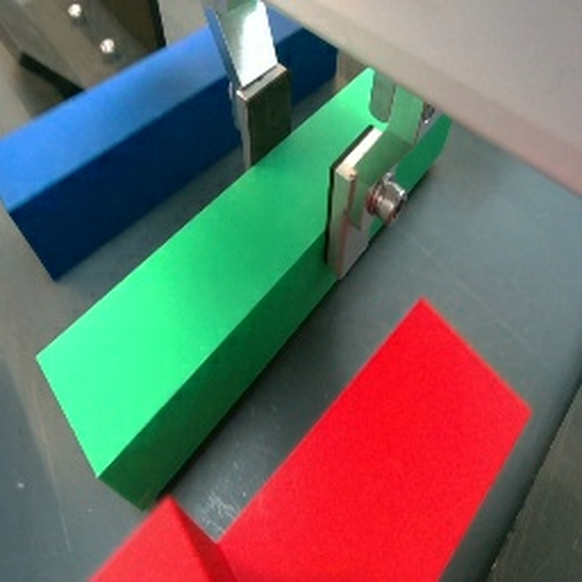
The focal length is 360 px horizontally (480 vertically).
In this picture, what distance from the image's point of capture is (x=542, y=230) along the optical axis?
0.185m

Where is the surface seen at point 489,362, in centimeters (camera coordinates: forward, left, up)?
(15.3, -8.9, -2.3)

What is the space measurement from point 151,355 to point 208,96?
10.7cm

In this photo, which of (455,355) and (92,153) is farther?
(92,153)

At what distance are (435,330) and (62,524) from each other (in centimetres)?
13.3

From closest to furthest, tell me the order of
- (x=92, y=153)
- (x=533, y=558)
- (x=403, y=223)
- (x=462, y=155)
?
(x=533, y=558)
(x=92, y=153)
(x=403, y=223)
(x=462, y=155)

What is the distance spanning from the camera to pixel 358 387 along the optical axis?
7.5cm

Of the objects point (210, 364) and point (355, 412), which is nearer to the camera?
point (355, 412)

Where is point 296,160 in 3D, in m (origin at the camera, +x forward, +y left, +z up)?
(0.164, -0.006, 0.045)

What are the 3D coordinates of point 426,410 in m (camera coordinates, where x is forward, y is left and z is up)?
(0.074, -0.030, -0.019)

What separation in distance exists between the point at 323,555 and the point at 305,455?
13 mm

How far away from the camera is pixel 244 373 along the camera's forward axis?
0.150 metres

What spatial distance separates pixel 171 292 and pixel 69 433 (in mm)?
60

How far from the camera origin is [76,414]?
0.372 ft

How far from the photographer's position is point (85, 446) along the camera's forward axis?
10.9 centimetres

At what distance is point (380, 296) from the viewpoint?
167mm

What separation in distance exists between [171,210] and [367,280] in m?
0.105

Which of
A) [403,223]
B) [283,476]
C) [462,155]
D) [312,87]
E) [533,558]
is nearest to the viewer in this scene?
[283,476]

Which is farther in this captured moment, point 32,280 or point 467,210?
point 467,210

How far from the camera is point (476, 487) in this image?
6.7 centimetres

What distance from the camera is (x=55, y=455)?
0.134 m

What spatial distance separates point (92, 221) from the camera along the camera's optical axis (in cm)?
16.7

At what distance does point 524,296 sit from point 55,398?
0.211m
